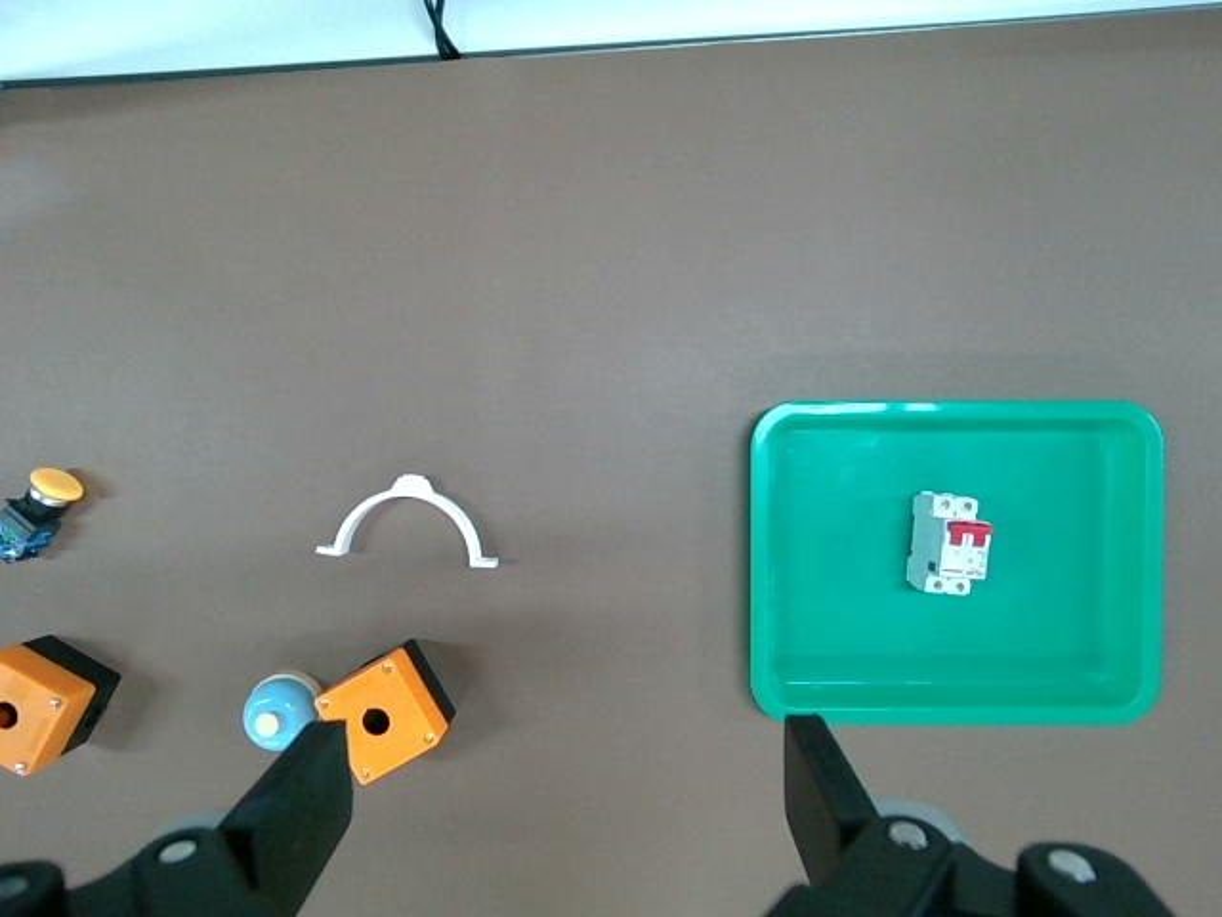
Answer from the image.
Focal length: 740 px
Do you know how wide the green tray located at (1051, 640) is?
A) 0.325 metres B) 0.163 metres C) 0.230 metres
A
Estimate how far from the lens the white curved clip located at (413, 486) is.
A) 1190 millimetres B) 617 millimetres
B
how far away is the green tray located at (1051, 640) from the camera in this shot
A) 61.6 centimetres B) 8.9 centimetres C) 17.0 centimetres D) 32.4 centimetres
A
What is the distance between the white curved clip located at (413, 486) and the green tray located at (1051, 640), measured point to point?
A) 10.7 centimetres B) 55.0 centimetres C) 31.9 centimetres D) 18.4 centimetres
B
